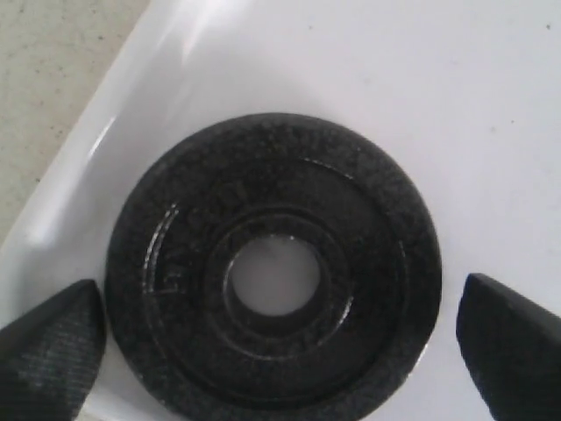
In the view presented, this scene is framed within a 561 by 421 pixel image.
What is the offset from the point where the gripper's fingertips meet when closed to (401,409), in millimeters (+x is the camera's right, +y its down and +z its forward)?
(37, 33, 9)

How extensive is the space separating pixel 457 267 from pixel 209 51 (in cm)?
9.6

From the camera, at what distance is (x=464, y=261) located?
13.2cm

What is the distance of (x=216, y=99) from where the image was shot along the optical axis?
0.121 m

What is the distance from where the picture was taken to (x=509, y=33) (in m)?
0.125

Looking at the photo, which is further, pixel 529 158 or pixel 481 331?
pixel 529 158

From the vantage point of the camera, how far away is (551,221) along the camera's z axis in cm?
13.3

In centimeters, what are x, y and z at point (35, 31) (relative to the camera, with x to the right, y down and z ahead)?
(-6.5, -4.3, 11.6)

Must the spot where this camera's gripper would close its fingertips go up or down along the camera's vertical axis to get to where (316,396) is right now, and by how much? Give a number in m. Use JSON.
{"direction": "down", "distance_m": 0.022}

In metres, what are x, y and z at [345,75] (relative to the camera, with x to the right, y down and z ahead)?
(0.019, -0.033, 0.123)

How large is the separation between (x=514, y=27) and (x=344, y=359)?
105 mm

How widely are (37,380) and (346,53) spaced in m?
0.109

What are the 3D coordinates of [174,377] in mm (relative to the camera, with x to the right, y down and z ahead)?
(-27, 48, 112)

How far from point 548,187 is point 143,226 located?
0.118 meters

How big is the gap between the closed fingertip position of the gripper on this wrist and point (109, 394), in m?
0.054

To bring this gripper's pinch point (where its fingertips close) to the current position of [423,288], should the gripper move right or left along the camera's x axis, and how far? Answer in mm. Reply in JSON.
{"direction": "right", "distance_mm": 39}

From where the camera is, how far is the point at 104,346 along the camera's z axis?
4.85 inches

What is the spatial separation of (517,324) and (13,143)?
13.2 cm

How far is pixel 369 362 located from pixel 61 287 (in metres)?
0.087

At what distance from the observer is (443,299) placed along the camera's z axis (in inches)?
5.23

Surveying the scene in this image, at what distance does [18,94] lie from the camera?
118 mm

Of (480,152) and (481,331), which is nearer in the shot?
(481,331)

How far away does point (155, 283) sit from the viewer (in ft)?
0.364

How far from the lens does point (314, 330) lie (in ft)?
0.378
